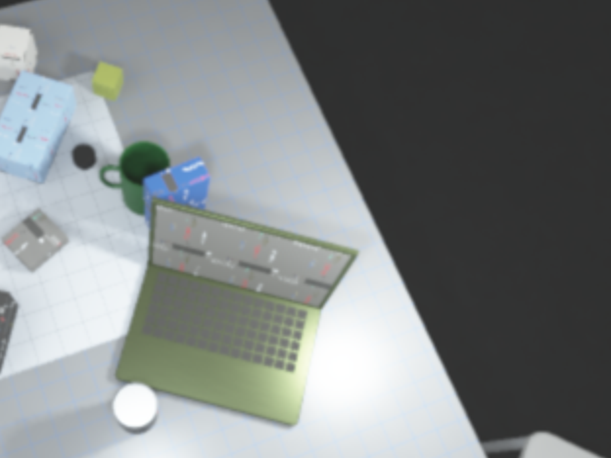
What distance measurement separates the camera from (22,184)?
1071mm

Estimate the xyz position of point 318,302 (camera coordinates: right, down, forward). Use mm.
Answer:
(20, 124, 1071)

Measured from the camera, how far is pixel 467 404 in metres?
2.030

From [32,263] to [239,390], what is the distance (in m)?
0.405

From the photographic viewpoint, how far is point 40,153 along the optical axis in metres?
1.035

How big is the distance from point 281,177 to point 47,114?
428mm

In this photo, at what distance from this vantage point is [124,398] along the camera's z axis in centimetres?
85.7

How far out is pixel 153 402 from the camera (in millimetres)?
864

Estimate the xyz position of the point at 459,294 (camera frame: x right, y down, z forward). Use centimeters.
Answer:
(49.4, 22.3, 217.3)

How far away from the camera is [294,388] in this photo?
102.8 cm

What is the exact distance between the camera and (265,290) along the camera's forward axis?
106.5 cm

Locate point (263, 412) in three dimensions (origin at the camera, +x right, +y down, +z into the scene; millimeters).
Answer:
(-67, 297, 1001)

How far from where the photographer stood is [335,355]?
42.57 inches

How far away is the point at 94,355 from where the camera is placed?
987mm
